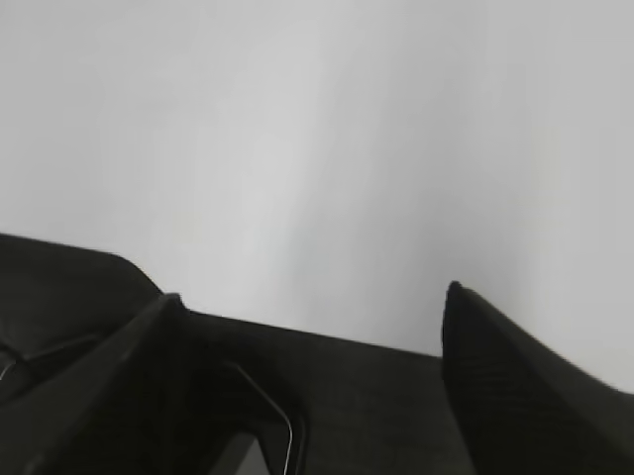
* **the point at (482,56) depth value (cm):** 32.2
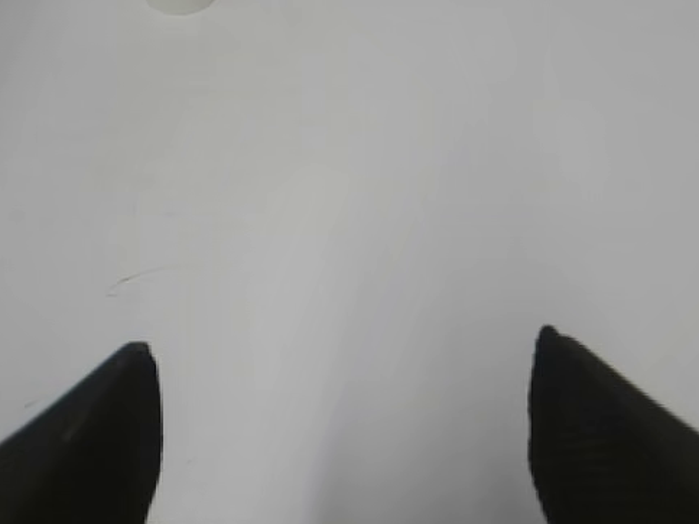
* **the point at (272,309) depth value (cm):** 36.8
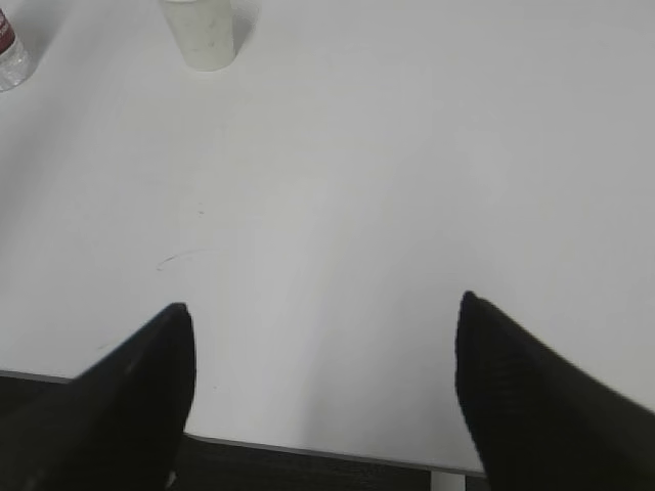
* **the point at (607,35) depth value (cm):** 52.1
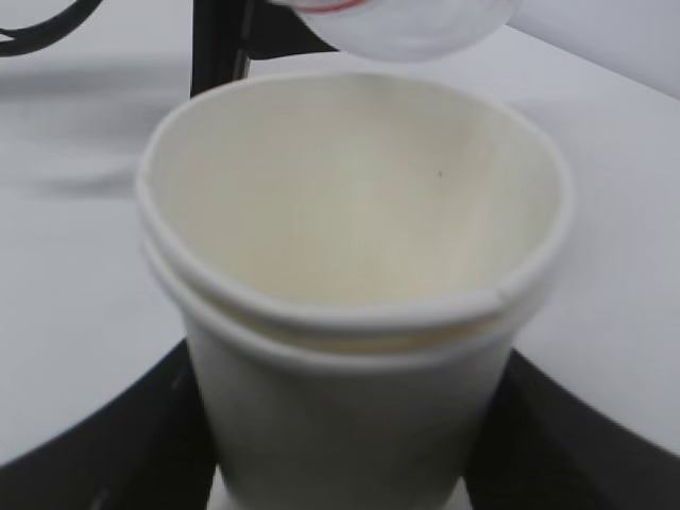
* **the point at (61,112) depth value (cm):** 33.2
